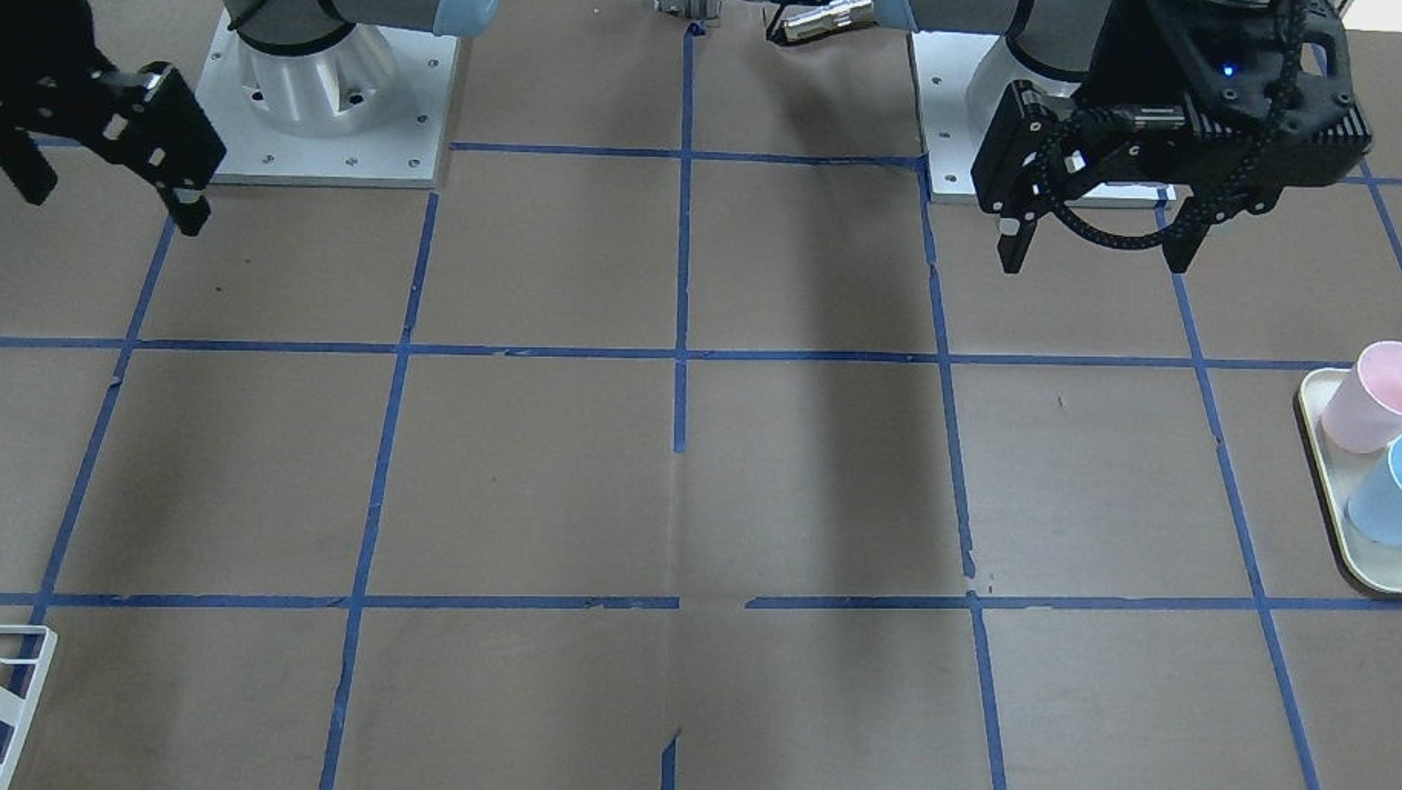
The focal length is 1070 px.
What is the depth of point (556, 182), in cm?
106.3
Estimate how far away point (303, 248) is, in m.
1.009
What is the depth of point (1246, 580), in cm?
88.3
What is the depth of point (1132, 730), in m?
0.819
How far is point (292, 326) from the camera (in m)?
0.962
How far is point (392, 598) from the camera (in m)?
0.843
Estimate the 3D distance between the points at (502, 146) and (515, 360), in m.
0.264
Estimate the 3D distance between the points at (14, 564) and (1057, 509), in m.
0.841
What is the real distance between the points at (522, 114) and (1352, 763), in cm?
95.5
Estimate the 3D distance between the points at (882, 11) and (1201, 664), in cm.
62.7
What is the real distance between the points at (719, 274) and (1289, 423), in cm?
53.6
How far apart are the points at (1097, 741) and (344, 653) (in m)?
0.578
